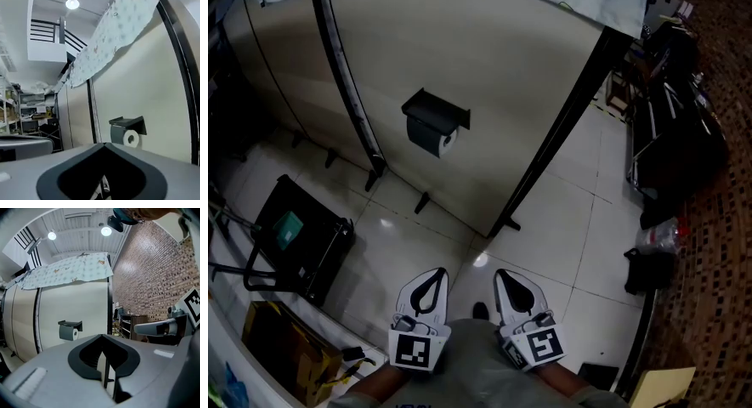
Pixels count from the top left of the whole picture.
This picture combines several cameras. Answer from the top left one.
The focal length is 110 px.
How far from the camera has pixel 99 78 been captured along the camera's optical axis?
0.943 m

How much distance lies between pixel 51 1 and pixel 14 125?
454.1 centimetres

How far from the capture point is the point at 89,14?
13.512 feet

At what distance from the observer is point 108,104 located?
2.737ft

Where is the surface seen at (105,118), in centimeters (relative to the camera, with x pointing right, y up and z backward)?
(5.0, -15.3, -89.7)

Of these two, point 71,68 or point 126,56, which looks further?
point 71,68

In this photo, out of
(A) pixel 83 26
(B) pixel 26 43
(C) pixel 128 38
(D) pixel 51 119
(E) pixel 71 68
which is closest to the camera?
(C) pixel 128 38

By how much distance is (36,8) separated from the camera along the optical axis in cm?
315.2

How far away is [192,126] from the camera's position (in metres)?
0.278

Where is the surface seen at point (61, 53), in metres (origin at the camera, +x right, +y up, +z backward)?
(-1.069, 1.253, -2.754)

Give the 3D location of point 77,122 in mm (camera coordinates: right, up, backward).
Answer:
(-306, -306, -1454)

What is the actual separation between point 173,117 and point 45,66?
319.5cm

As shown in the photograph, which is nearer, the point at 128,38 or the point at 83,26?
the point at 128,38

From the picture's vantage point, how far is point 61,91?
7.004ft

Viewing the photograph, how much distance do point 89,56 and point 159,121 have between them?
91.3 centimetres

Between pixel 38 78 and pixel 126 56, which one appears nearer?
pixel 126 56

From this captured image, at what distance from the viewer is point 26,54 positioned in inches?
84.71

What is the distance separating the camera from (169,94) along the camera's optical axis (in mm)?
350

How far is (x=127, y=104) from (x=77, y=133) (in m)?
1.105

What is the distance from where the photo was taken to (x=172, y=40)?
0.297m

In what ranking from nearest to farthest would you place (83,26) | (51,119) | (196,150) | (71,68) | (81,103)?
(196,150), (81,103), (71,68), (51,119), (83,26)

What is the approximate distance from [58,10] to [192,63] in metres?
5.275

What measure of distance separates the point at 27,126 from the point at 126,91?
3.515 m
